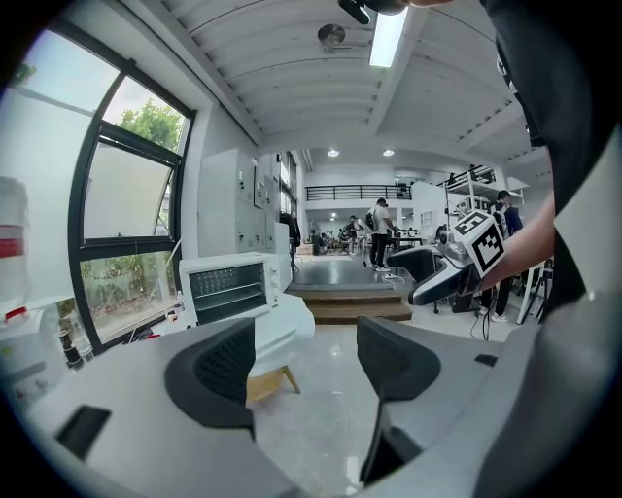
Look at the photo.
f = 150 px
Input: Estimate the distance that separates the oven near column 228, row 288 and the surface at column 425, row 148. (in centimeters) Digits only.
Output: 335.5
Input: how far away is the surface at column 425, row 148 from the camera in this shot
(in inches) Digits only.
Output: 76.2
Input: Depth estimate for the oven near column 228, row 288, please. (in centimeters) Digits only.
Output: 57.5
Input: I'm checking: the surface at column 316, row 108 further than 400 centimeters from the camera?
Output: No
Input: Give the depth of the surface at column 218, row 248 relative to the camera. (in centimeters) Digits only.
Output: 112.2
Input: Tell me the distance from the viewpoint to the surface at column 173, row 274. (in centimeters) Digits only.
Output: 110.0
